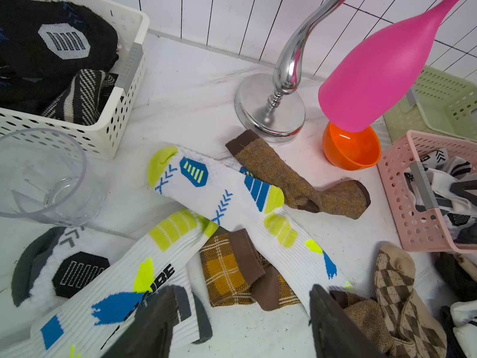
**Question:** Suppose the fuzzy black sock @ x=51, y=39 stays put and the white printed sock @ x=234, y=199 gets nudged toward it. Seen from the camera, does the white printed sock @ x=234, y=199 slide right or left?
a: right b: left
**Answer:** b

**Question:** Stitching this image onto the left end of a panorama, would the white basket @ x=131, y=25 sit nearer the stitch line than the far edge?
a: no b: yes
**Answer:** a

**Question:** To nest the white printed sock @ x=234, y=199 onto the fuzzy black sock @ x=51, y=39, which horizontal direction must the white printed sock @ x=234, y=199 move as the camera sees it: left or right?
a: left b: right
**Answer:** a

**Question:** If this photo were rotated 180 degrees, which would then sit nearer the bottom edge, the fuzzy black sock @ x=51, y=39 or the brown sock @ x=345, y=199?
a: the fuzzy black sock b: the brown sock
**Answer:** a

